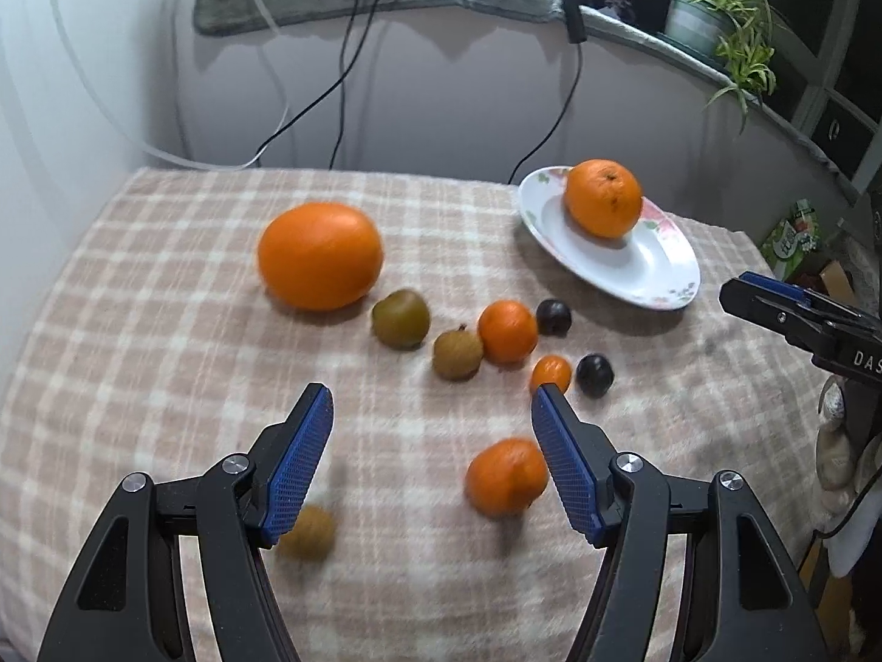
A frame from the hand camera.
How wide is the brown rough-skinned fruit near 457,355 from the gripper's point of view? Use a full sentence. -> The brown rough-skinned fruit near 457,355 has a width of 1.1 in.
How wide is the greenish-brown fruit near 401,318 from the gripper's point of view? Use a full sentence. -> The greenish-brown fruit near 401,318 has a width of 1.4 in.
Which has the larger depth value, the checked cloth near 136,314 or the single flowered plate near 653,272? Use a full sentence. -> Given the checked cloth near 136,314 and the single flowered plate near 653,272, the farther one from the lens is the single flowered plate.
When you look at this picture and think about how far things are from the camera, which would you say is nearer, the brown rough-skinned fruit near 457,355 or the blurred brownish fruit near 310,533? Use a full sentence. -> Of the brown rough-skinned fruit near 457,355 and the blurred brownish fruit near 310,533, the camera is closer to the blurred brownish fruit.
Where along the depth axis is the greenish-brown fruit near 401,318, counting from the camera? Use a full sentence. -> The camera sees the greenish-brown fruit near 401,318 at a depth of 8.0 in.
